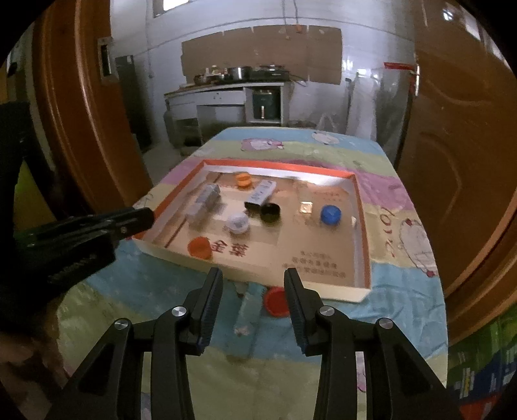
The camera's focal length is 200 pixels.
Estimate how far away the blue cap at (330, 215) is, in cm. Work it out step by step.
Actual span ≈ 3.0 cm
Edges: (330, 204), (330, 225)
Span in the image = 225 − 204 = 21 px
Distance = focal length × actual span / span in the image = 200 × 3.0 / 21 = 28.6 cm
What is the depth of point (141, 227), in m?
0.142
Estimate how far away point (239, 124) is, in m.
1.866
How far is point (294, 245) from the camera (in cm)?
25.2
